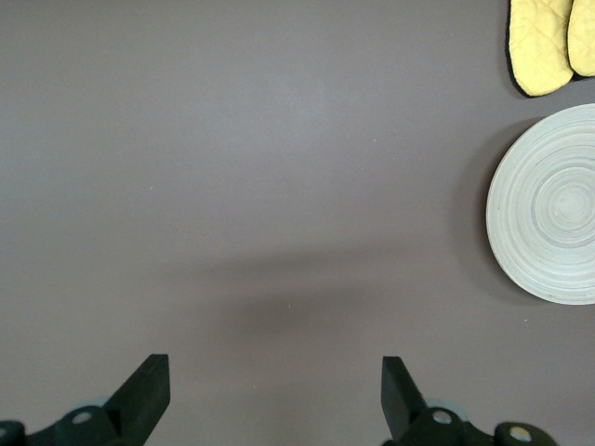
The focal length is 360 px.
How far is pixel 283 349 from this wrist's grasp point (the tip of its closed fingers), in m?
0.442

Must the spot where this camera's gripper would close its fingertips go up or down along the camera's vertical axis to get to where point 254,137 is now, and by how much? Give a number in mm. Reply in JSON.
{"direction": "up", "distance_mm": 194}

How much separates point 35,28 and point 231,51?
0.907ft

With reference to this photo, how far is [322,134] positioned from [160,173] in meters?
0.249

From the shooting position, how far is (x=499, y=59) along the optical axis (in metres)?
0.526

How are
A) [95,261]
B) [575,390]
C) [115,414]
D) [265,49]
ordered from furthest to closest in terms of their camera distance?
[575,390], [95,261], [265,49], [115,414]

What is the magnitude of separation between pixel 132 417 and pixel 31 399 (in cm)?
64.6

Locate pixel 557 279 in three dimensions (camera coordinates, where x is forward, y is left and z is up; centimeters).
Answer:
(55.2, -39.7, -8.1)

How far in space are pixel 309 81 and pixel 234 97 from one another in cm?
11.1

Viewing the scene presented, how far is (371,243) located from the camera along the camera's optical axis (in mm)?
563

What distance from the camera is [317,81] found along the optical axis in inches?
20.67

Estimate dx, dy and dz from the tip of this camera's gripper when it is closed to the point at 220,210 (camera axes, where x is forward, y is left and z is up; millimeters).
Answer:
(385, 111, 87)

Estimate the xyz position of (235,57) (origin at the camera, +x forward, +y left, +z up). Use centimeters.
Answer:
(51.8, 9.3, 24.5)

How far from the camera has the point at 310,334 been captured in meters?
0.581

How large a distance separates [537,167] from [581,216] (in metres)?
0.109

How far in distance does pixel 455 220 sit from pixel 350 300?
0.206 m

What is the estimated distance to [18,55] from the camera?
51.0 cm

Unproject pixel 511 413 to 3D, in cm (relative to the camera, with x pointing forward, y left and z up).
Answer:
(61.1, -36.2, -32.0)

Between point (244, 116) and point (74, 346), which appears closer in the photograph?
point (244, 116)

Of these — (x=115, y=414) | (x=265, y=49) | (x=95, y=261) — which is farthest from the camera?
(x=95, y=261)

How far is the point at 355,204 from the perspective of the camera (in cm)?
55.3

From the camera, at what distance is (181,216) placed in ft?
1.804

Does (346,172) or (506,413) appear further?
(506,413)

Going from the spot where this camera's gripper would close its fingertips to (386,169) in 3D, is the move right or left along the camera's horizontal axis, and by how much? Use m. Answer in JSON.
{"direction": "right", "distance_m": 0.140}

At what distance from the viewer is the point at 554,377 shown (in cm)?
60.3

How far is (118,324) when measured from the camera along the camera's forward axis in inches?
22.54
